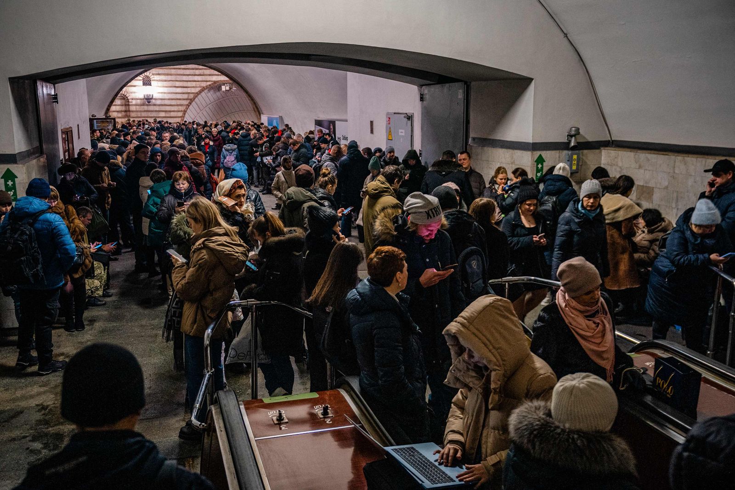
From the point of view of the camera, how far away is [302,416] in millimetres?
3727

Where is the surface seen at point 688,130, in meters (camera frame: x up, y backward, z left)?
(1.48, -8.29, -4.15)

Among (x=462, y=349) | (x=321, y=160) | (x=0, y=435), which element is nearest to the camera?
(x=462, y=349)

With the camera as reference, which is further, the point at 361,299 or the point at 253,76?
the point at 253,76

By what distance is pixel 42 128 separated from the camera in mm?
9180

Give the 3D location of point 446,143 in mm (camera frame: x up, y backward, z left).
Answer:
(1979, -12445, -1529)

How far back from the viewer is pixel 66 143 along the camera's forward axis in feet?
41.7

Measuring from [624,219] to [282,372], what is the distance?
13.6ft

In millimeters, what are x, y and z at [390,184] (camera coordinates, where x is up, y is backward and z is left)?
(746, -7945, -282)

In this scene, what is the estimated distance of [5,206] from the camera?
6.38m

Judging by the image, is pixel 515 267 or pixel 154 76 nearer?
pixel 515 267

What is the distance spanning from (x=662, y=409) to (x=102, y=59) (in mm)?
7647

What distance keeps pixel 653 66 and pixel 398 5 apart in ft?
11.5

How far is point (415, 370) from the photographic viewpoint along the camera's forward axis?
3.58 m

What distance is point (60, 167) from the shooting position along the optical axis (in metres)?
9.03

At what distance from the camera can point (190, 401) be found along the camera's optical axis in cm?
520

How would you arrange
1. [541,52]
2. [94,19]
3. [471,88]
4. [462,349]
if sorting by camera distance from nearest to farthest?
[462,349], [94,19], [541,52], [471,88]

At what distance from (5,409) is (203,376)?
1.97m

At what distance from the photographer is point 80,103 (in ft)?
51.9

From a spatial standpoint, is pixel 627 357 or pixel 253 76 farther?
pixel 253 76

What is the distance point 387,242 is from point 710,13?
4.83 metres

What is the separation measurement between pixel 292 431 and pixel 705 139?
22.8ft

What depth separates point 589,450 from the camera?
6.61 ft
